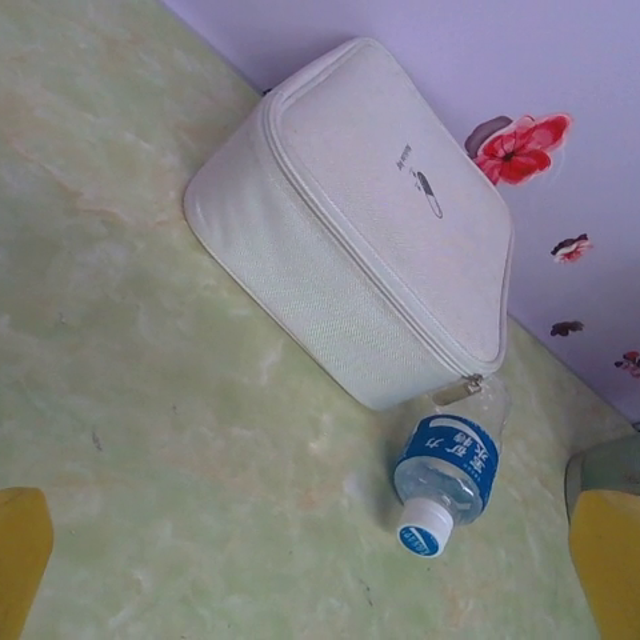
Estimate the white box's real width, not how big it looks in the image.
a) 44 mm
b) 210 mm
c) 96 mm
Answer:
b) 210 mm
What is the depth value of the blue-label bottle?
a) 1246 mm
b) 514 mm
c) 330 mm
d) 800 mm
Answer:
c) 330 mm
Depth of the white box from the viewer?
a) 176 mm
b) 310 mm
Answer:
b) 310 mm
